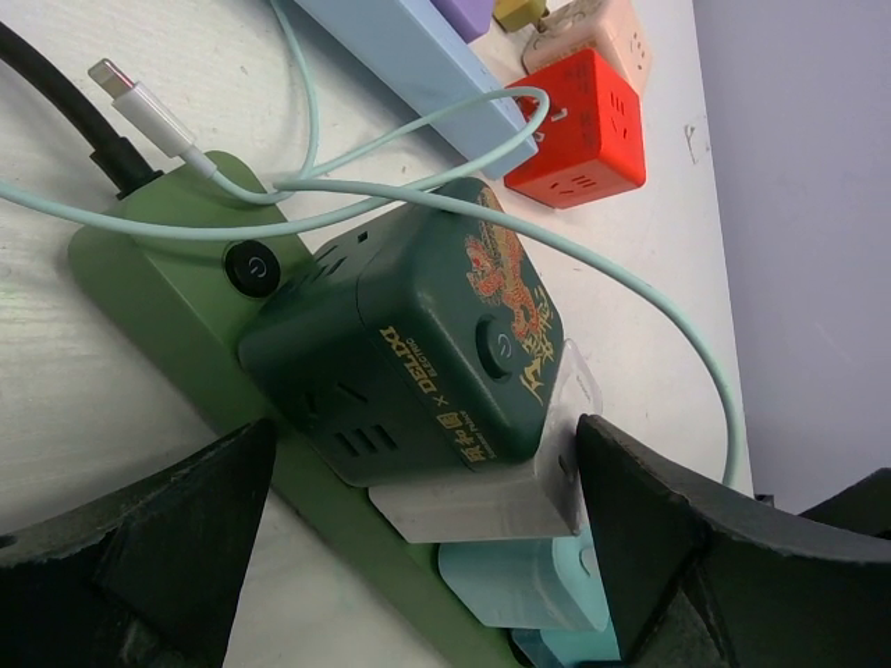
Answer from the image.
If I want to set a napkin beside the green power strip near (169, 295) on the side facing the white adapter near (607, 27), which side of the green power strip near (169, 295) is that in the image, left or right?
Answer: right
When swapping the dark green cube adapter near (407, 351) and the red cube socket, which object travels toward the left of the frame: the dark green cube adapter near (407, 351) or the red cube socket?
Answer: the red cube socket
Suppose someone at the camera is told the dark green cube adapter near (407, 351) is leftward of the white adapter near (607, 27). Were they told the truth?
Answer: yes
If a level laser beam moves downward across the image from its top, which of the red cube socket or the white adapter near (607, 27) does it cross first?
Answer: the white adapter
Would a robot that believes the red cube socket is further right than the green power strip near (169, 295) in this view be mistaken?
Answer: no
